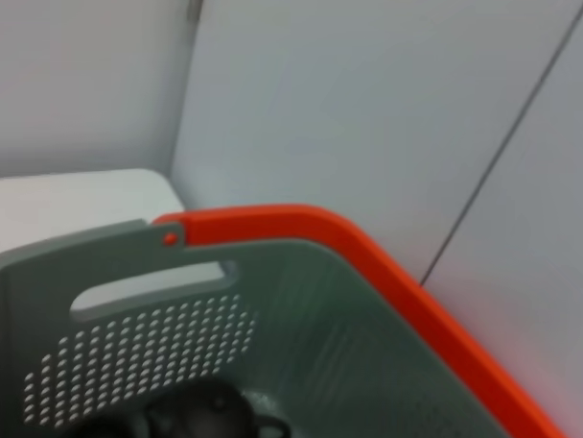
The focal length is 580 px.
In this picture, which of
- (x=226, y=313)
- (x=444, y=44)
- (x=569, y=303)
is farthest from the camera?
(x=226, y=313)

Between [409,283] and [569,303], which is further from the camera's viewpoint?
[409,283]

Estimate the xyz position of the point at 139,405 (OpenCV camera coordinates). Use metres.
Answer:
(-0.113, 0.139, 0.436)

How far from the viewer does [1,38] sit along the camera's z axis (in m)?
0.568

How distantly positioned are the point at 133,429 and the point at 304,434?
13.7 centimetres

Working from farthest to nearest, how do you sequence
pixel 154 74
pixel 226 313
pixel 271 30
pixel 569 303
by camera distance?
1. pixel 154 74
2. pixel 271 30
3. pixel 226 313
4. pixel 569 303

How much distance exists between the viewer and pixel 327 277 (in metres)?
0.415

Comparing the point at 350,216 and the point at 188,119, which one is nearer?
the point at 350,216

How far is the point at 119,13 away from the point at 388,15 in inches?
12.94

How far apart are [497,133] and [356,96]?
0.426ft

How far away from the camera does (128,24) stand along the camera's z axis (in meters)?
0.621

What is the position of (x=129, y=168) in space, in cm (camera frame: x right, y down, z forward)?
(-20.4, -6.4, 74.0)

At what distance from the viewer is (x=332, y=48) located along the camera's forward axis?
0.457 m

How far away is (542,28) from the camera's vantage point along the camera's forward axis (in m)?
0.309

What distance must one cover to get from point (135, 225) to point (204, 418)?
15.7 cm

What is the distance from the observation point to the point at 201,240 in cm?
37.2

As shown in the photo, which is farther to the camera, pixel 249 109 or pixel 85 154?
pixel 85 154

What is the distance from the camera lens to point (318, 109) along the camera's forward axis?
482 millimetres

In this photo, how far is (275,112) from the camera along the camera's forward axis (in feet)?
1.766

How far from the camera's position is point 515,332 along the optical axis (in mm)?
348

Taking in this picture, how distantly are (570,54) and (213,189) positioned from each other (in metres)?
0.440

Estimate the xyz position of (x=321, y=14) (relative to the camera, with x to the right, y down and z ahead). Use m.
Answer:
(0.024, -0.161, 0.462)

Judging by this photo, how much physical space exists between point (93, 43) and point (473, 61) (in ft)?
1.390
